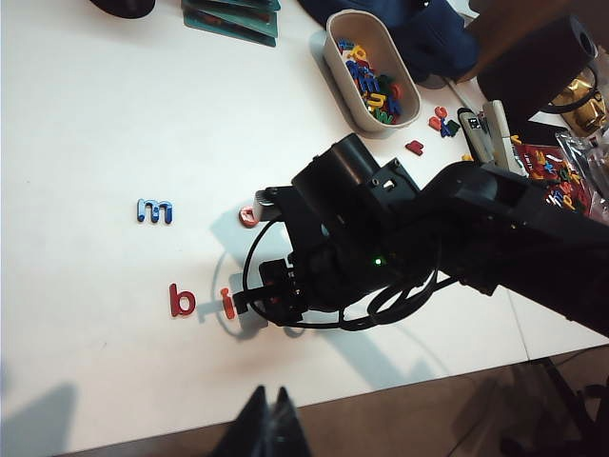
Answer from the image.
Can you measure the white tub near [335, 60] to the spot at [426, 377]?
17.5 inches
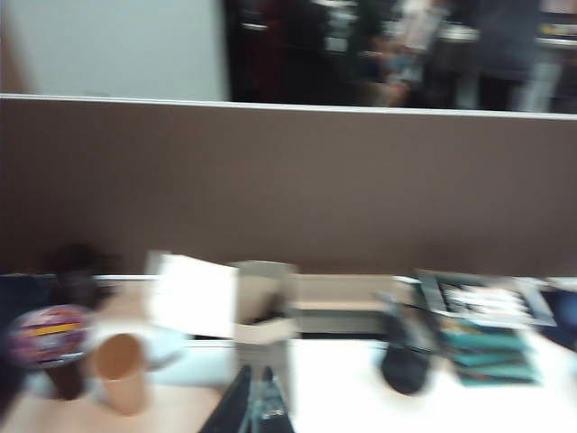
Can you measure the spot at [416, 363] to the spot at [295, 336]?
7.8 inches
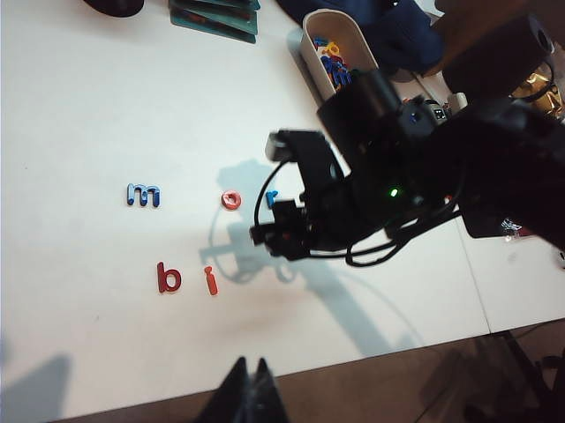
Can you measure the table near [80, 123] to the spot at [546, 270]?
32.6 inches
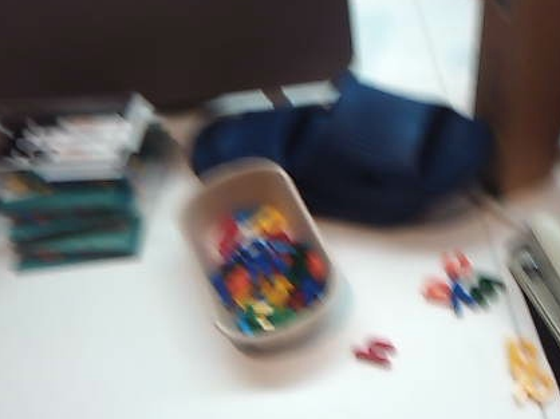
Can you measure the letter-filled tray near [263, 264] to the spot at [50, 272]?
8.9 inches
